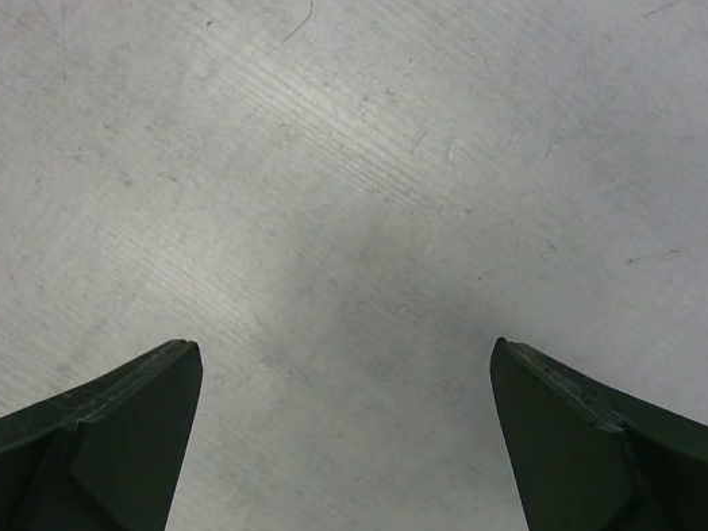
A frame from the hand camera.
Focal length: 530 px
> Guess how far the spot at pixel (77, 12) is from the lens. Report lengths in mm. Format: JSON
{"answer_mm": 221}
> Distance of the spot at pixel (85, 316) relative to the grey table located at (349, 118), in mm? Format: JSON
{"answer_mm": 145}
> In three-dimensional space, how far apart are the spot at pixel (295, 0) and the spot at pixel (634, 384), in mm? Format: JSON
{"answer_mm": 217}
> I'd like the distance from the camera to the grey table located at (349, 118). Report lengths in mm. Format: JSON
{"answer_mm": 222}
> Work out how far the spot at pixel (346, 237) is from the camera's viewpoint. Report lengths in mm. Format: JSON
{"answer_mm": 227}
